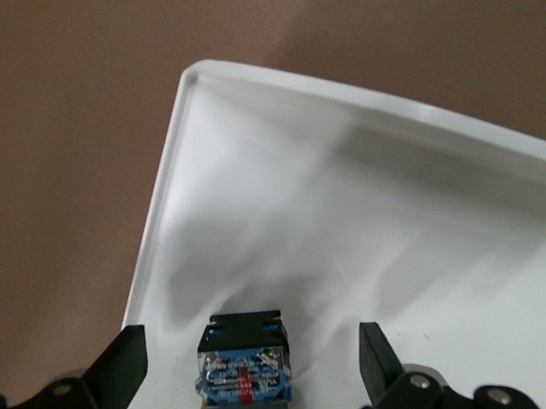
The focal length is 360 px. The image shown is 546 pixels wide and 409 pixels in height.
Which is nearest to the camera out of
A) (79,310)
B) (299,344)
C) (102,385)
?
(102,385)

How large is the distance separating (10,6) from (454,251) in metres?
0.275

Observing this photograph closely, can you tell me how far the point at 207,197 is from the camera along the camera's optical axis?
17.3cm

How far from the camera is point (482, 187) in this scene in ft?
0.521

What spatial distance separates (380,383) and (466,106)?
0.181 meters

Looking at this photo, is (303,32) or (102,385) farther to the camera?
(303,32)

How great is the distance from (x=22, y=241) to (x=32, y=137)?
0.225 ft

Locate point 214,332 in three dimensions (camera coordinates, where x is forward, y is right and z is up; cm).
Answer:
(16.1, -2.6, -5.7)

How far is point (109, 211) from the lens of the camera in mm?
234

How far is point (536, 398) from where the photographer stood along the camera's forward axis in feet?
0.571

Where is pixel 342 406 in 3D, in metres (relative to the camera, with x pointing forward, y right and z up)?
(0.187, 0.036, -0.104)

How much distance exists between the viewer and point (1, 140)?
22.3 cm

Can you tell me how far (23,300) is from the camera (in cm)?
24.6

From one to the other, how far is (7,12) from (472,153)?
258 mm

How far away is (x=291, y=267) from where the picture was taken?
0.177 meters

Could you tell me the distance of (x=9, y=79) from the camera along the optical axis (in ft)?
0.707

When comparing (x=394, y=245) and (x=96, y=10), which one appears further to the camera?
(x=96, y=10)

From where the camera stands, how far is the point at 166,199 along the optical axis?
17.5cm

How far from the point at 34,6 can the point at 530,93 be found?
303 mm

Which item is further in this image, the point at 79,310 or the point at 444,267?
the point at 79,310

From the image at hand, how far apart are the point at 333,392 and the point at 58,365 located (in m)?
0.196

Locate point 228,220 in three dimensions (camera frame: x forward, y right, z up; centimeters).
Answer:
(17.5, -2.2, -0.8)

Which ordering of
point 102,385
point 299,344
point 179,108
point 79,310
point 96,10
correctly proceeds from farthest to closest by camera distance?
point 79,310 > point 96,10 > point 299,344 > point 179,108 > point 102,385
